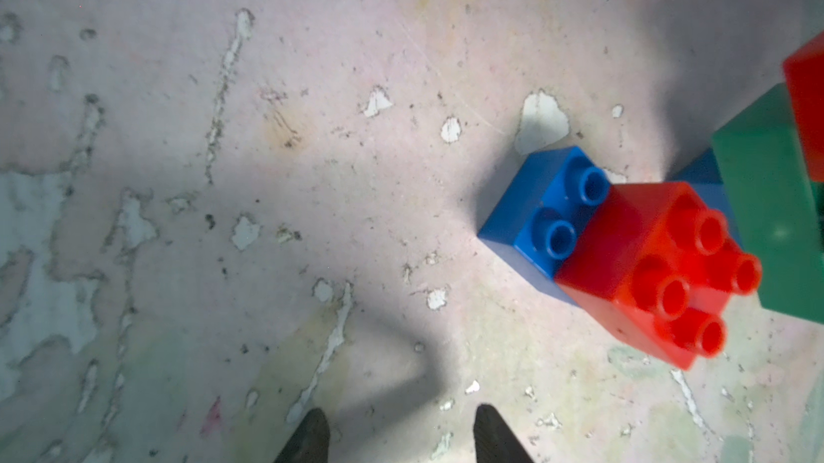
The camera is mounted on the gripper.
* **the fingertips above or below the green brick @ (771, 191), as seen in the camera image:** below
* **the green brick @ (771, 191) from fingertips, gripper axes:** right: 10.0 centimetres, up: 5.4 centimetres and forward: 2.1 centimetres
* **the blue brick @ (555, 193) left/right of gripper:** right
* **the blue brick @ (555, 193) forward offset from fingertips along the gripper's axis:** 1.9 centimetres
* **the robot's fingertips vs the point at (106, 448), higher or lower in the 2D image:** higher
